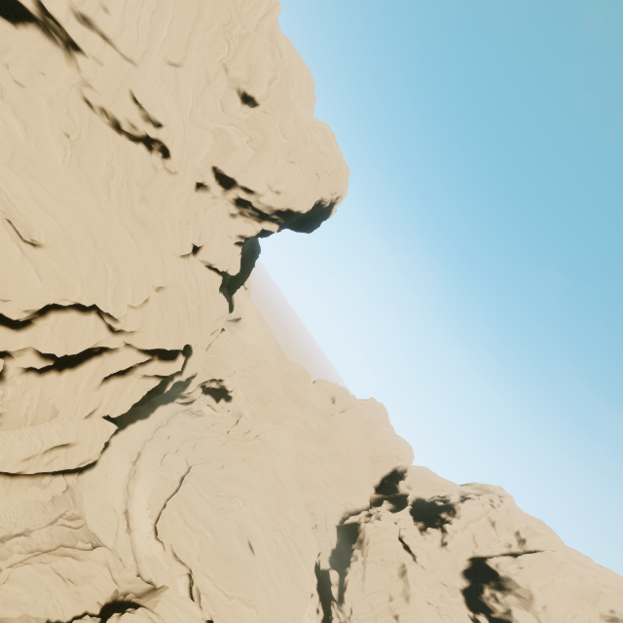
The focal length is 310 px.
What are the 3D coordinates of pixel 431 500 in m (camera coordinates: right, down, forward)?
(24.33, 38.31, 63.03)

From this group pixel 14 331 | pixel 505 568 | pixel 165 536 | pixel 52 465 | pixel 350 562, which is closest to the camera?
pixel 14 331

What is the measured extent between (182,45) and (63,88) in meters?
11.5

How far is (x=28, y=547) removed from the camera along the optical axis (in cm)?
2319

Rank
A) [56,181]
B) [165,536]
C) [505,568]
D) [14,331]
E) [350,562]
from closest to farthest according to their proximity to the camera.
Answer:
1. [14,331]
2. [56,181]
3. [165,536]
4. [505,568]
5. [350,562]

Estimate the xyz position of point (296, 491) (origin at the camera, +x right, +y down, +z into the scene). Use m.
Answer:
(-2.74, 32.63, 56.59)

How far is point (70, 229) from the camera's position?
74.9ft

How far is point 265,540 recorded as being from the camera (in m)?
39.7

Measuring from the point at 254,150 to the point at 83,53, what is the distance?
576 inches

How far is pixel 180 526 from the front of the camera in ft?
114

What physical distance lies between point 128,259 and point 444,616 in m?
71.6

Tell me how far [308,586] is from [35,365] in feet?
144

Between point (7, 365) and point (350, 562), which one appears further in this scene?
point (350, 562)

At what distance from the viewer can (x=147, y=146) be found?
94.0 feet

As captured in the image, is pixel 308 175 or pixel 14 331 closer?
pixel 14 331

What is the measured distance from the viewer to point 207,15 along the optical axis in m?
30.3

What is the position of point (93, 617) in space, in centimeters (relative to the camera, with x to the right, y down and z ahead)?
(-1286, 1809, 1841)

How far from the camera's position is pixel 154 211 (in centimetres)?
2908

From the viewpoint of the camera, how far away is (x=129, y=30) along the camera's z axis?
25125 mm

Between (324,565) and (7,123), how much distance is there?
74385 millimetres

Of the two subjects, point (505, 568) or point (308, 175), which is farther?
point (505, 568)

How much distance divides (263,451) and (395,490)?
49117 millimetres

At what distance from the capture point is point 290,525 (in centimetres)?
4438
